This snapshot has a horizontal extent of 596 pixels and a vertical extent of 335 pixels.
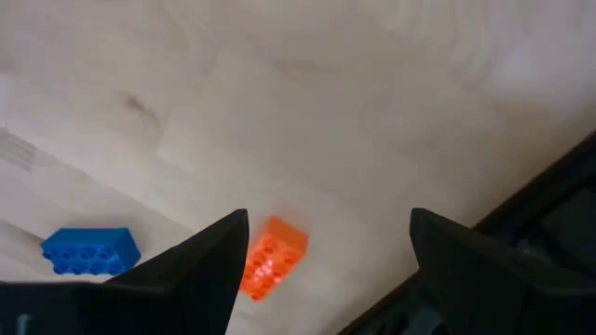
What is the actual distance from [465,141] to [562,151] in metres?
0.054

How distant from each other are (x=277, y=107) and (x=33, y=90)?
0.514 ft

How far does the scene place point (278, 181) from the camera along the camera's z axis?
201 mm

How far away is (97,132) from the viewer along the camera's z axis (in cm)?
19.9

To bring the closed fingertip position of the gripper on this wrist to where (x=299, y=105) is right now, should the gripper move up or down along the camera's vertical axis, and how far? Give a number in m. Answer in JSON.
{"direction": "up", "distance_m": 0.056}

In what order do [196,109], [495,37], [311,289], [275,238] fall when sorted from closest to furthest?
[495,37]
[196,109]
[275,238]
[311,289]

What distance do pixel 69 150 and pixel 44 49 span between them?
67 millimetres

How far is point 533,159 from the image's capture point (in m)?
0.173

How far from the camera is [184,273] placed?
2.44 inches

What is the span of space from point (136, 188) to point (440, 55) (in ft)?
0.702

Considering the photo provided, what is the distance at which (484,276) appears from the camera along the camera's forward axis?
69 mm

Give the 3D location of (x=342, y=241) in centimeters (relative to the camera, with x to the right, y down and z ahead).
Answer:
(3.1, 5.2, 21.9)

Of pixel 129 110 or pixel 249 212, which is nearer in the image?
pixel 129 110

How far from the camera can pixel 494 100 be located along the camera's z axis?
0.526ft

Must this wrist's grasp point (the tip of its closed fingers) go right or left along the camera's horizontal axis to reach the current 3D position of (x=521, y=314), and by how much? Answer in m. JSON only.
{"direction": "right", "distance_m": 0.033}

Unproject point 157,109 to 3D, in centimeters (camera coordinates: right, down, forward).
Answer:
(-8.8, -3.7, 18.6)

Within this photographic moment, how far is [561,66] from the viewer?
14.9 cm

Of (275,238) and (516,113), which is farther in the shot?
(275,238)

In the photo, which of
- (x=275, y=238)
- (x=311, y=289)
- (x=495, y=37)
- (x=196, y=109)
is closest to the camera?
(x=495, y=37)

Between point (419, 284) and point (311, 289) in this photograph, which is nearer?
point (419, 284)

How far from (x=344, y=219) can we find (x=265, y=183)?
0.059 m

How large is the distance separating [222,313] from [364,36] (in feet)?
0.460

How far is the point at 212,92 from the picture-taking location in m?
0.177

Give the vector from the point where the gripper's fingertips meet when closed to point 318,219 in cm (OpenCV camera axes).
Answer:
(0.3, 1.6, 10.3)

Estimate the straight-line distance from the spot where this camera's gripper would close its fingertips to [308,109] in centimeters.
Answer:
8.5

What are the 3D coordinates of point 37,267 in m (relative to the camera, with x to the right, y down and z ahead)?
(-0.243, 0.091, 0.276)

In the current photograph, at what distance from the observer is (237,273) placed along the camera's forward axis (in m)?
0.093
